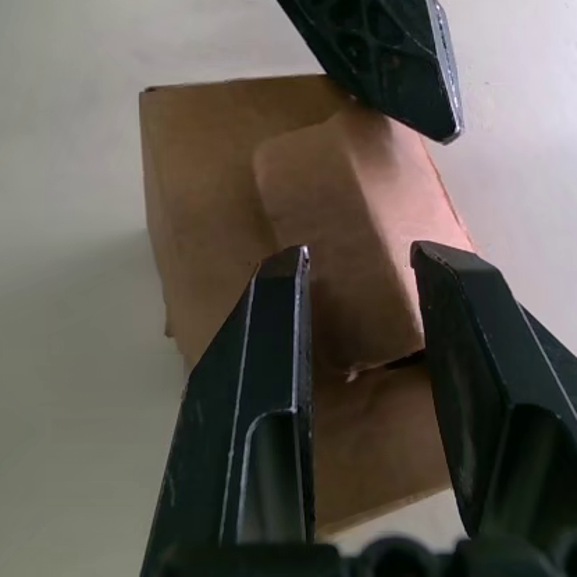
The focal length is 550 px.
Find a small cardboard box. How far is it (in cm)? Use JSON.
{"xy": [263, 166], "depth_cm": 12.4}
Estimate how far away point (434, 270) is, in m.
0.089
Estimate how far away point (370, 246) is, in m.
0.111
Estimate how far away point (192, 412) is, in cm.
6.2
